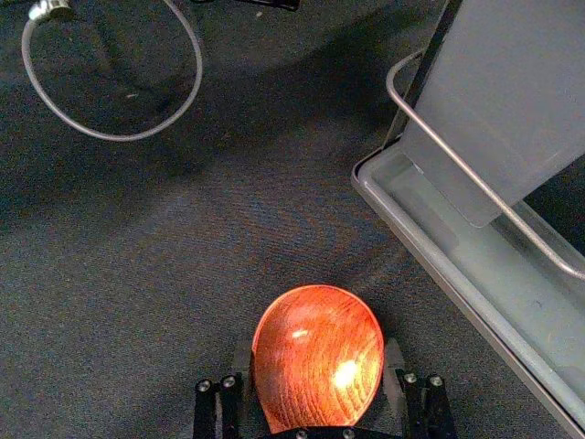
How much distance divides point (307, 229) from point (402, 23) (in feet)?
0.595

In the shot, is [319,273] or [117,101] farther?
[117,101]

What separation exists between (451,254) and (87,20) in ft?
1.005

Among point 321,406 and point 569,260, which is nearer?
point 321,406

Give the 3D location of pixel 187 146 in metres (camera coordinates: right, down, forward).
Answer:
(-0.068, -0.048, 0.233)

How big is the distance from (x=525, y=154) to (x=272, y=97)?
169mm

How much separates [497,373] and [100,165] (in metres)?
0.261

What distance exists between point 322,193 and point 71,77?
0.198 meters

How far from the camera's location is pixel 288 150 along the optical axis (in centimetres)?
23.4

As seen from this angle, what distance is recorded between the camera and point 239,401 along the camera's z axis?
5.02 inches

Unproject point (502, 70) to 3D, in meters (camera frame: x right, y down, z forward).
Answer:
(0.069, -0.049, 0.116)

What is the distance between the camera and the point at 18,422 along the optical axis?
18.3cm

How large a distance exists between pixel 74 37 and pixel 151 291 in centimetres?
20.5

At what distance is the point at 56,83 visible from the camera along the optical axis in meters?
0.252

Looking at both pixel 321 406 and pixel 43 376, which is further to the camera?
pixel 43 376

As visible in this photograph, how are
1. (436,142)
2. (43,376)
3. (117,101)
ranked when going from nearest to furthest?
(436,142) → (43,376) → (117,101)

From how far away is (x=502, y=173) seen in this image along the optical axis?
0.454 ft

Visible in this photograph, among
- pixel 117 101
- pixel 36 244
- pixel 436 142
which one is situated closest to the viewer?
pixel 436 142

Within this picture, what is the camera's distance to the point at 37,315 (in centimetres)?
19.9

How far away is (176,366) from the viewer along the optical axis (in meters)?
0.191

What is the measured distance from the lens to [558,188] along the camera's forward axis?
22.2 centimetres

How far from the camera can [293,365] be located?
0.170 m

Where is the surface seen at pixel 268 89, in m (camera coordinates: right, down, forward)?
(-0.017, -0.092, 0.252)
